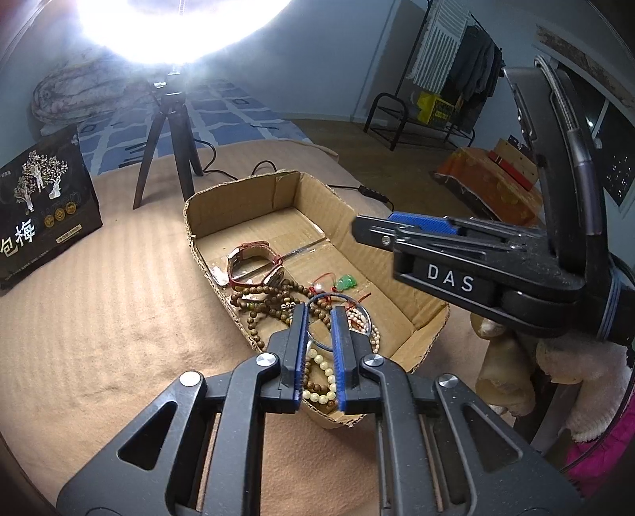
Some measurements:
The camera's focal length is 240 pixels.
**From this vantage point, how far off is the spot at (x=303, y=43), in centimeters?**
Estimated at 121.9 centimeters.

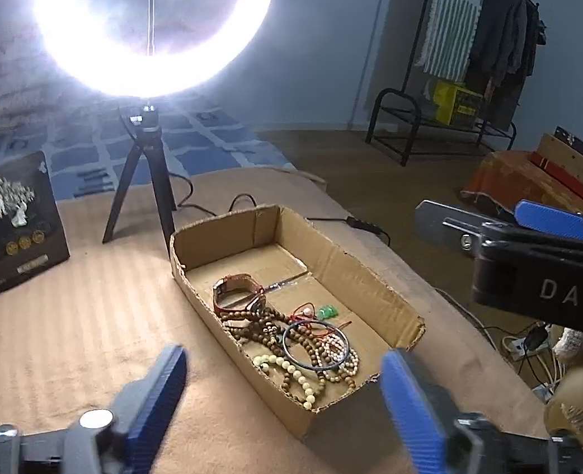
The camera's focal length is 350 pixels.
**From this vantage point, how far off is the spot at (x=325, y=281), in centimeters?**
Estimated at 43.6 centimeters.

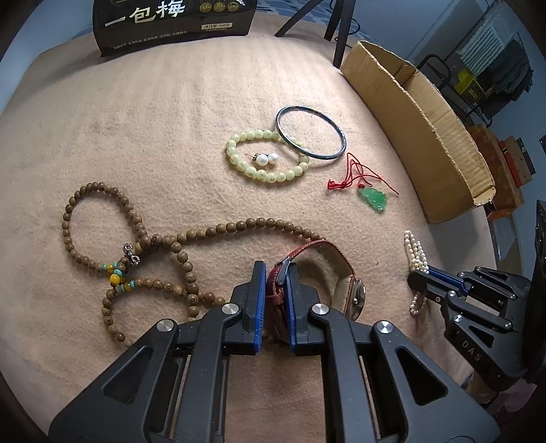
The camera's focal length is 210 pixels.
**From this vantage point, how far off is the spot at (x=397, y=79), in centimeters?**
Estimated at 27.5 centimeters.

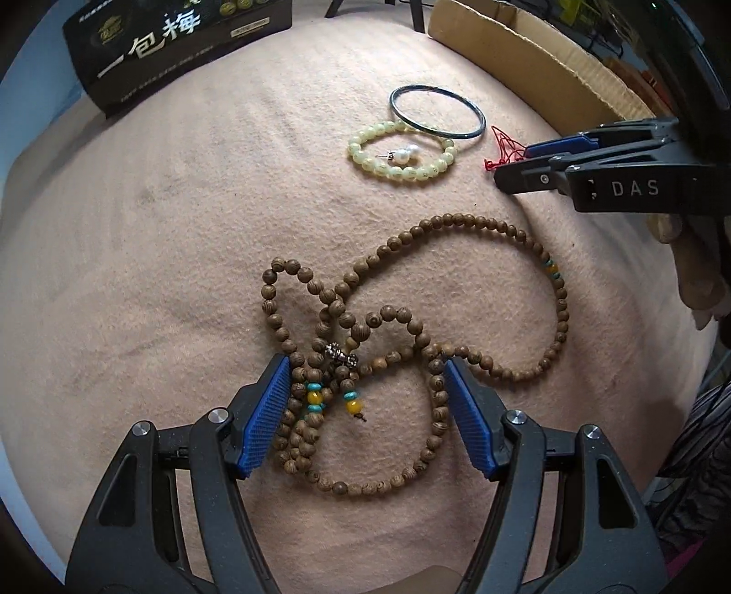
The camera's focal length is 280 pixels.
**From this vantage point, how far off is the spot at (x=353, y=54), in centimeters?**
Estimated at 18.9 centimeters.

